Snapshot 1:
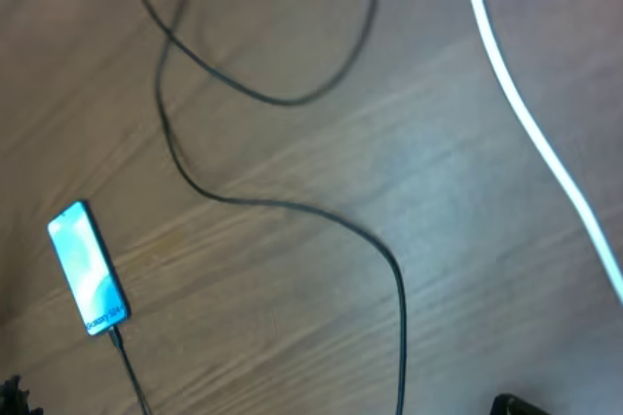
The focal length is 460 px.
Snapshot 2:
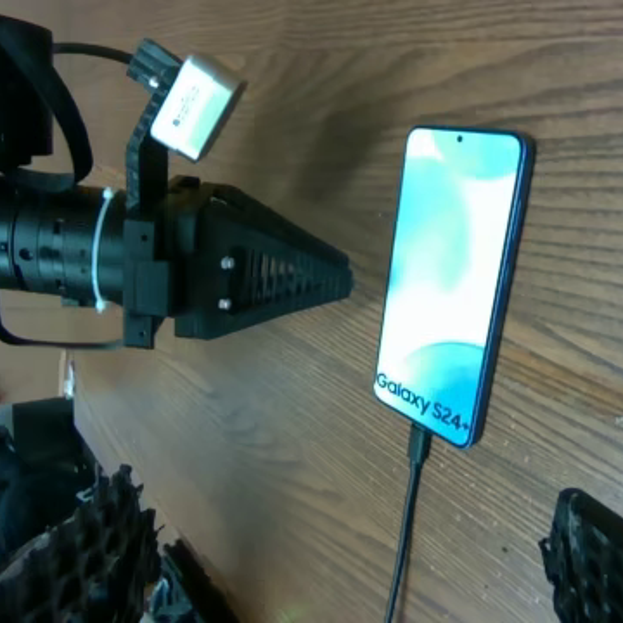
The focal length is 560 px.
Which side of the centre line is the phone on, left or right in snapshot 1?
left

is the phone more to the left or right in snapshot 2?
right

